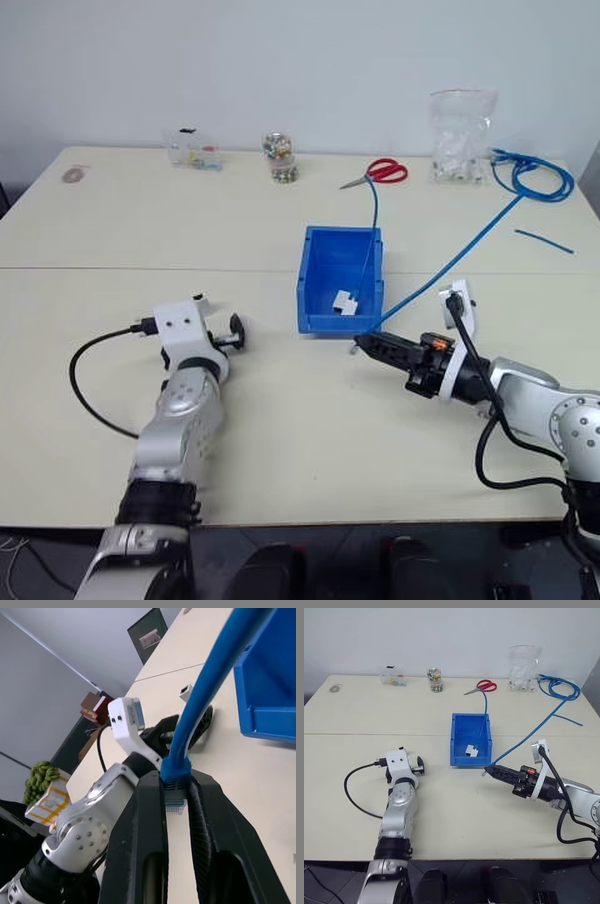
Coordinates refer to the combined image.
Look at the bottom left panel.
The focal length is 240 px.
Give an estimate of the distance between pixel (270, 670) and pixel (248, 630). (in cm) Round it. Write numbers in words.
eighteen centimetres
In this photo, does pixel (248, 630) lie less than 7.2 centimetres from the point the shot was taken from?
yes
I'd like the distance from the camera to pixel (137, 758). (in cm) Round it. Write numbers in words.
twenty-seven centimetres
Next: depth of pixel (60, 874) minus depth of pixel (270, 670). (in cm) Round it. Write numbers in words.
four centimetres
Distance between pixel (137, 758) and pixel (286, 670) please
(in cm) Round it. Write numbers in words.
seventeen centimetres
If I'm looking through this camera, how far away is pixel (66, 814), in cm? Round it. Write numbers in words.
twenty-five centimetres
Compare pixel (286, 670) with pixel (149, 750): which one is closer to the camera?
pixel (286, 670)
